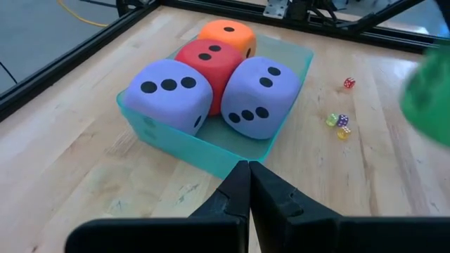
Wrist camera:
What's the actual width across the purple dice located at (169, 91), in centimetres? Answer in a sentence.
Edge to edge, the purple dice located at (169, 91) spans 8.8 centimetres.

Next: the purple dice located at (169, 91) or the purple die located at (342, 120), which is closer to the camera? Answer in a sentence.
From the camera's viewpoint, the closer of the purple dice located at (169, 91) and the purple die located at (342, 120) is the purple dice.

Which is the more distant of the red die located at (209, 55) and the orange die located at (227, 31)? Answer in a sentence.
For the red die located at (209, 55) versus the orange die located at (227, 31), the deeper object is the orange die.

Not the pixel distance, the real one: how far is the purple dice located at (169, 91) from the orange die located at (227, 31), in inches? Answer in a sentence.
The Euclidean distance from the purple dice located at (169, 91) to the orange die located at (227, 31) measures 6.1 inches.

